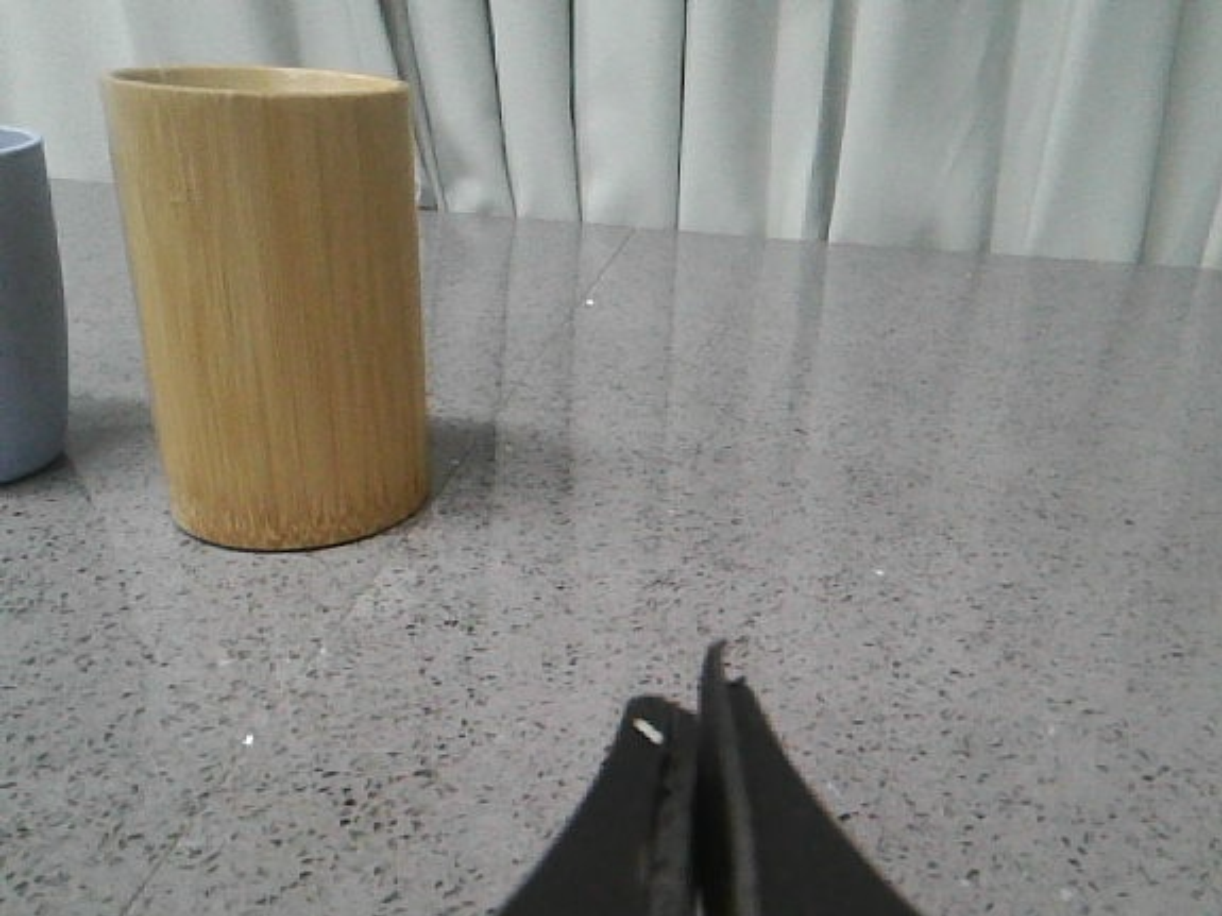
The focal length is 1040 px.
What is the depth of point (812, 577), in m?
0.319
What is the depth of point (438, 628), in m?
0.284
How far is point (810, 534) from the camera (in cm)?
34.4
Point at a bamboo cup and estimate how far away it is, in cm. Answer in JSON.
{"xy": [266, 192], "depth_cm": 27.3}
